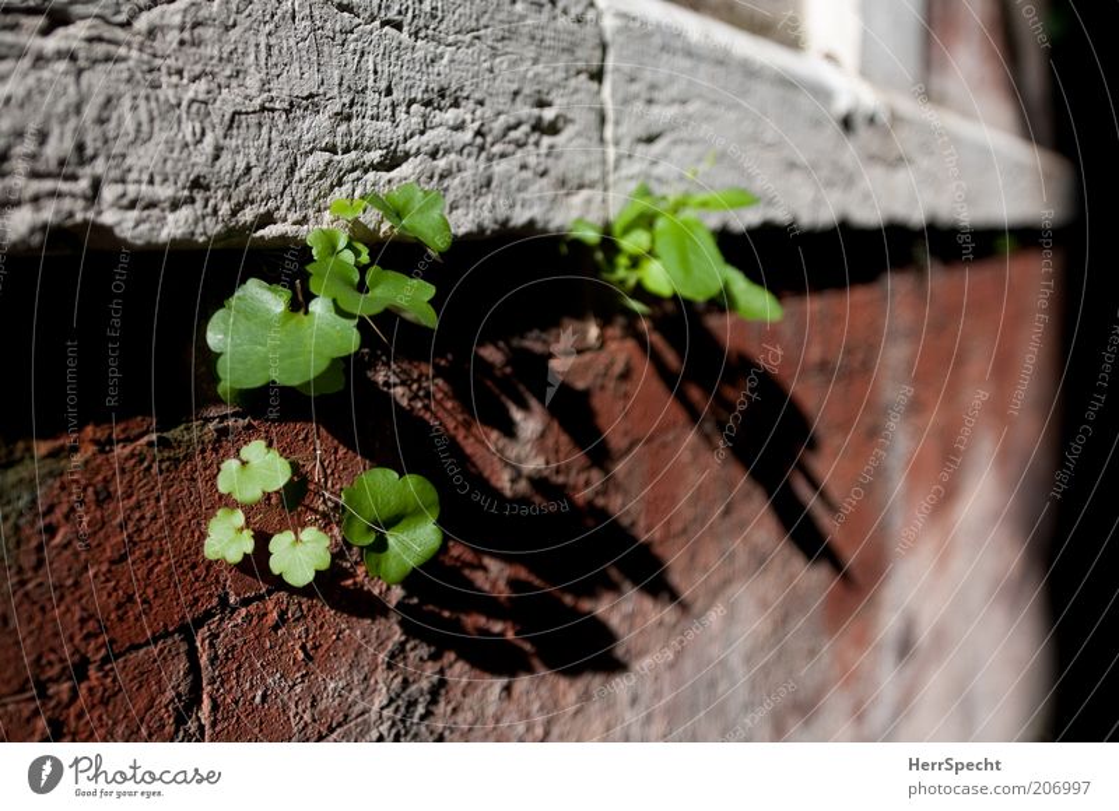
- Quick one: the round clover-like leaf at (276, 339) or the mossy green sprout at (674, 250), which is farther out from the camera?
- Of the pair the mossy green sprout at (674, 250) and the round clover-like leaf at (276, 339), the one farther out is the mossy green sprout.
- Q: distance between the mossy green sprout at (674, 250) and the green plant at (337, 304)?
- The distance separating the mossy green sprout at (674, 250) and the green plant at (337, 304) is roughly 0.103 m.
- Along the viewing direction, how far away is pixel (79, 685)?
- Along the camera's viewing axis, pixel (79, 685) is 0.249 m out.
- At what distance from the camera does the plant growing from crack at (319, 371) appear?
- The z-distance from the camera to the plant growing from crack at (319, 371) is 0.243 m.
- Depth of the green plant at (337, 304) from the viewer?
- The green plant at (337, 304) appears at a camera distance of 0.251 m.
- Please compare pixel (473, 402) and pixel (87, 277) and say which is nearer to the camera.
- Of pixel (473, 402) and pixel (87, 277), the lower depth value goes to pixel (87, 277).
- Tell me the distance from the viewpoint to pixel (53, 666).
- Pixel (53, 666) has a depth from the camera of 0.245 m.
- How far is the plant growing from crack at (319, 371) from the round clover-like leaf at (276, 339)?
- The Euclidean distance from the plant growing from crack at (319, 371) to the round clover-like leaf at (276, 339) measures 0.012 m.
